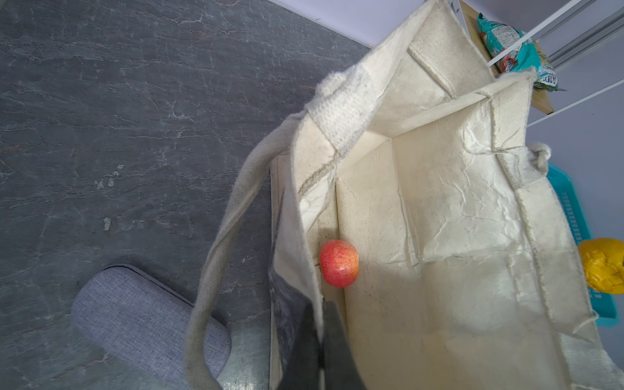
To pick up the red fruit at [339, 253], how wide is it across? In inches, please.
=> Probably around 2.1 in.
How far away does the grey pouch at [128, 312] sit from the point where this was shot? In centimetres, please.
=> About 21.7 cm from the camera.
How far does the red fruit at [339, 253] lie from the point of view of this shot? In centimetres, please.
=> Approximately 30.0 cm.
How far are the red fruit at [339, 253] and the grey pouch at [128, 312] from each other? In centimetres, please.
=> About 23.6 cm, straight-line.
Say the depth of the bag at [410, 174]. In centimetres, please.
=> I'd estimate 29.1 cm.
